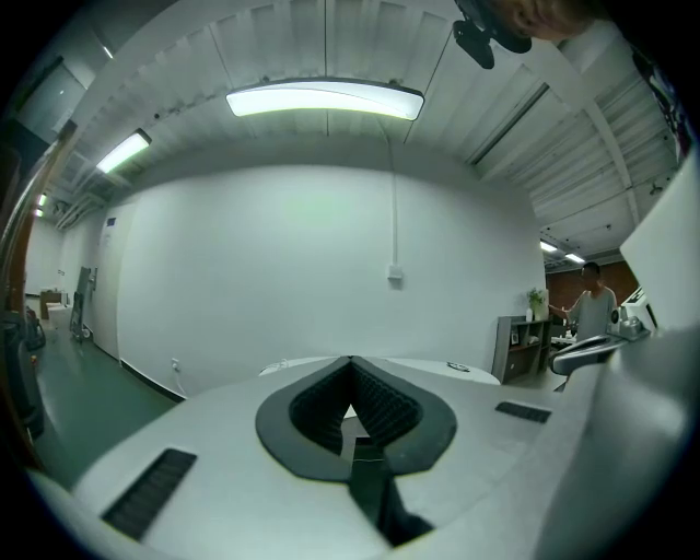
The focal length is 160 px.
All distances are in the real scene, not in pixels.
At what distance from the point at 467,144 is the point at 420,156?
524 mm

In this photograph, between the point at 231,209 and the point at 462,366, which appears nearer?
the point at 462,366

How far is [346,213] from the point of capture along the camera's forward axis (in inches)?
44.99

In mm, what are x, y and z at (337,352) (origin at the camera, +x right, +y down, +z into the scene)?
(-71, 491, 1012)

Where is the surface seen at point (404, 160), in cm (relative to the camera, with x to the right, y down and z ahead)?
(49.8, -104.7, 125.1)

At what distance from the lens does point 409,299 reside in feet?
3.565

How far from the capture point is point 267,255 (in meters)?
1.070

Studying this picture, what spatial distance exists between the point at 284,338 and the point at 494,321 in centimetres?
166.0

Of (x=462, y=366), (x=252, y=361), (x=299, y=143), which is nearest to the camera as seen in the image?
(x=462, y=366)

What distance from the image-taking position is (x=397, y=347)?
1037 millimetres

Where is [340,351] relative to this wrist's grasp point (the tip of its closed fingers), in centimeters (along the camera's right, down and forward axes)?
(-5.8, 43.0, 90.4)

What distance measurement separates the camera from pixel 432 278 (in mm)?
1117

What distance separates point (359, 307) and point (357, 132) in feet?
5.043

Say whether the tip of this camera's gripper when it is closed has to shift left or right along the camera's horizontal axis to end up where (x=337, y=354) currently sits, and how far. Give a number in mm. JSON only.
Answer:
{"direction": "left", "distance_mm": 79}

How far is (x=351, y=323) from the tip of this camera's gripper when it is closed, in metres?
0.965

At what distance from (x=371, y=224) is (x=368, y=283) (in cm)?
42.6

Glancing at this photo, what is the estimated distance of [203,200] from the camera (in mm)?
1098

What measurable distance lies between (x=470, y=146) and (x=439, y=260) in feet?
4.169

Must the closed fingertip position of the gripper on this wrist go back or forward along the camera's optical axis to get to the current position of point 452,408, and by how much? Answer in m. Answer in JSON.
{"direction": "back", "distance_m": 0.061}

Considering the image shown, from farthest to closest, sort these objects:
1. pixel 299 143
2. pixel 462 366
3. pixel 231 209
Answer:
pixel 299 143 > pixel 231 209 > pixel 462 366

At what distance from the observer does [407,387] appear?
0.069 meters

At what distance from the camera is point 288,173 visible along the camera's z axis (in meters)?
1.167

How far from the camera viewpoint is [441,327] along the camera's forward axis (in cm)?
107.2

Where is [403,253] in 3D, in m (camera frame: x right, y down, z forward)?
(0.387, -0.171, 1.128)

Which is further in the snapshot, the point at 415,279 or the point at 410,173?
the point at 410,173

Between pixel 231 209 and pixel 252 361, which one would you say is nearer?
pixel 252 361

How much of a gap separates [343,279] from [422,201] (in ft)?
2.939
